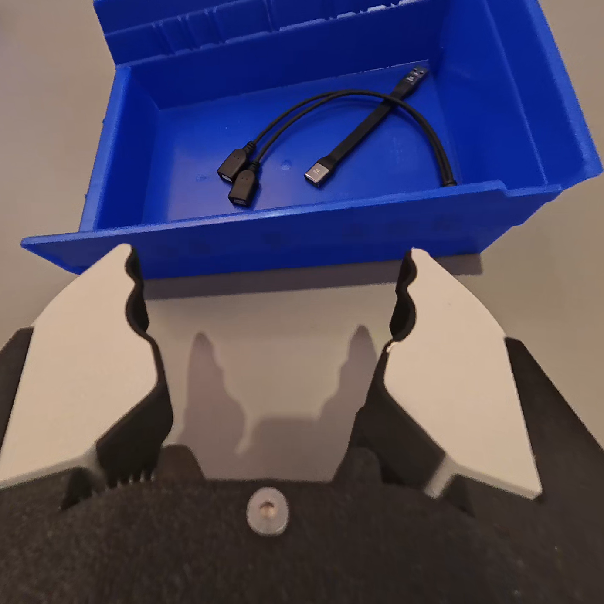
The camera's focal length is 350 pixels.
Not the pixel distance, the real one: how far is the spot at (x=239, y=25) from the spot at (x=474, y=29)? Measure in centimetres. Number only.
Answer: 17.4
Not the pixel distance, the real one: how far is the spot at (x=596, y=401) from the spot at (x=180, y=327)? Measure in centimetres. Number only.
Answer: 26.1
Not the pixel distance, the real one: how far is the spot at (x=544, y=177) from the spot at (x=239, y=244)? Measure in centimetres. Number only.
Answer: 15.6
depth from camera for the spot at (x=239, y=244)
Measure in centimetres. Number only.
Answer: 20.0
Give me the range from the camera to the spot at (x=474, y=29). Measure in centimetres. Number only.
Answer: 22.4
Along the viewing direction, how far away is the spot at (x=544, y=177)? Measure in centimetres. Number only.
Answer: 17.4
Check which of the spot at (x=596, y=401) and the spot at (x=285, y=11) is farther from the camera.
Answer: spot at (x=285, y=11)
